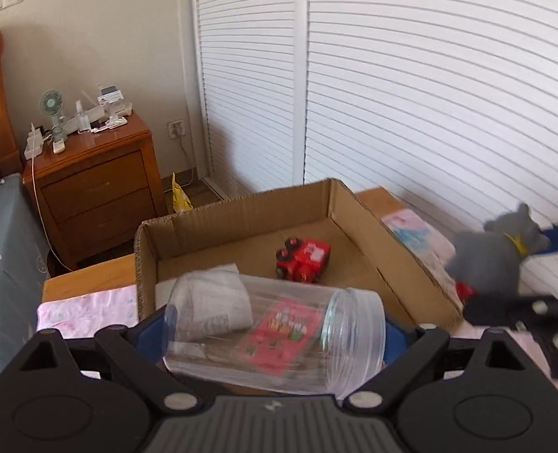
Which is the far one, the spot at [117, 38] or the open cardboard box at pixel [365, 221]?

the spot at [117, 38]

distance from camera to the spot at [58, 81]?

about 93.4 centimeters

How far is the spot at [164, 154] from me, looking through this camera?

about 143.5 centimeters

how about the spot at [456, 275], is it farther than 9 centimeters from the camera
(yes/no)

yes

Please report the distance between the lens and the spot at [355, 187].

about 70.8 centimeters

